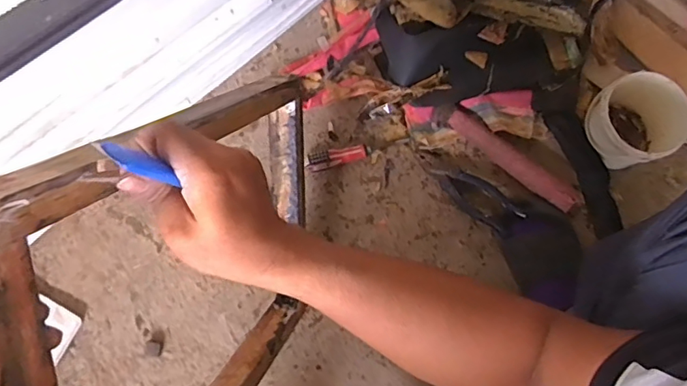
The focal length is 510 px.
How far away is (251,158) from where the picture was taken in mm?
382

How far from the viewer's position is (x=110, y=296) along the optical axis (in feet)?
2.730

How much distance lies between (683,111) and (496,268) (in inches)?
13.62

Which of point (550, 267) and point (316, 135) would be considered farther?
point (316, 135)

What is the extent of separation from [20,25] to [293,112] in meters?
0.310

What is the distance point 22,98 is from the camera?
2.334ft

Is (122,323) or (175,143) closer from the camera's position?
(175,143)

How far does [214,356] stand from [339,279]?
0.501 m

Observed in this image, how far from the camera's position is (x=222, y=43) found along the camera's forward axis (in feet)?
2.645

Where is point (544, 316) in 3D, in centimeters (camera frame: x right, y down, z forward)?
(15.6, 9.6, 38.5)

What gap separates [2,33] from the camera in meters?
0.597

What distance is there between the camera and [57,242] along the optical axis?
2.824 feet

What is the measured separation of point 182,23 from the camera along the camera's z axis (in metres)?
0.754

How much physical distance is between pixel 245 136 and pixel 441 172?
1.060ft

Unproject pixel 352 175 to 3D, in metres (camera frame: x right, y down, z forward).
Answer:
(0.016, -0.028, 0.813)

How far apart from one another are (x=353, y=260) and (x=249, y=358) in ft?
1.060

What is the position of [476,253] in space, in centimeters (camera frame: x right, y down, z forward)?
(20.7, 9.4, 77.4)

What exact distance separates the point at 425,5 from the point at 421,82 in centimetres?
12.1

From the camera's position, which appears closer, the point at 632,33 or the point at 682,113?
the point at 682,113

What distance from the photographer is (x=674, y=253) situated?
0.348 m

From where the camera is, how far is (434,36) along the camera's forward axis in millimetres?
769

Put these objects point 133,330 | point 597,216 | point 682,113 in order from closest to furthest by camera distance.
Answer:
1. point 682,113
2. point 597,216
3. point 133,330

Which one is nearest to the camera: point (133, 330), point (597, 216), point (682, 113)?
point (682, 113)
